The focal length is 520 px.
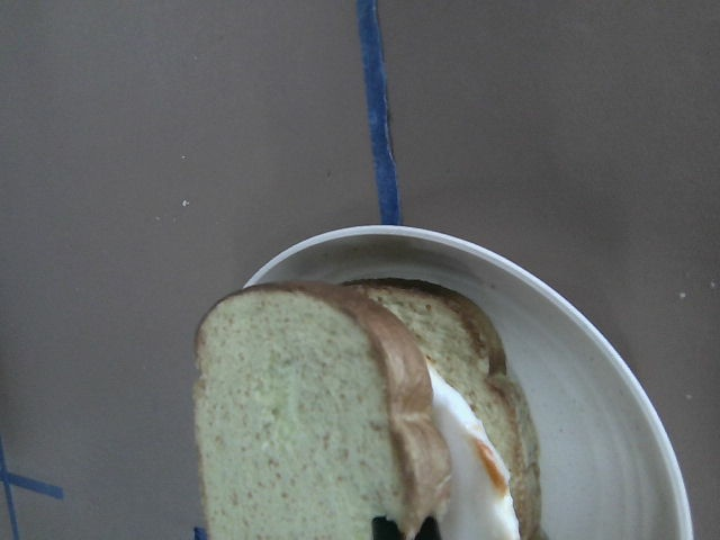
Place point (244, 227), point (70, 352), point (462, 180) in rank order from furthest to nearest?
point (70, 352) > point (244, 227) > point (462, 180)

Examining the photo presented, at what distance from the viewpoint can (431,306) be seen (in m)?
0.185

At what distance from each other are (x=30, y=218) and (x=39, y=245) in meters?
0.020

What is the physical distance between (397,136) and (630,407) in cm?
13.0

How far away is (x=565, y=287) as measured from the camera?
0.606 feet

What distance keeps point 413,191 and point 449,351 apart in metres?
0.067

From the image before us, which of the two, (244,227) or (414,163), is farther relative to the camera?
(244,227)

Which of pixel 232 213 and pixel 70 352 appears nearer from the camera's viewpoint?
pixel 232 213

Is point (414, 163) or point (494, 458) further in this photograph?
point (414, 163)

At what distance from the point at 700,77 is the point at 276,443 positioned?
16.8 cm

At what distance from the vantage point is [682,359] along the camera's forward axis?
169 millimetres

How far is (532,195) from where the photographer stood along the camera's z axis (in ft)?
0.611

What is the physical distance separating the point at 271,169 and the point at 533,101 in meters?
0.122

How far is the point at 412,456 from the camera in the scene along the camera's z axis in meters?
0.132

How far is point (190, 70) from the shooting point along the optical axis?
265 millimetres

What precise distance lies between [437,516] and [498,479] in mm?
37

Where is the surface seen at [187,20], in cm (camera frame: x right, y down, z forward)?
(-8.7, -12.4, 26.1)

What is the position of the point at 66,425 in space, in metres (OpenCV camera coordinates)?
(-0.215, 0.115, 0.380)

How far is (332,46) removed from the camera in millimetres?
220

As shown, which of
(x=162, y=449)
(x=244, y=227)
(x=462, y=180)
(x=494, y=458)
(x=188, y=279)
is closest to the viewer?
(x=494, y=458)

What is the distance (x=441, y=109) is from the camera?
0.655 ft

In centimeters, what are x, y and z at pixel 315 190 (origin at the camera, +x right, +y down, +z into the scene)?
(-2.1, -3.5, 23.5)

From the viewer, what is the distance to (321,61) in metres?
0.224
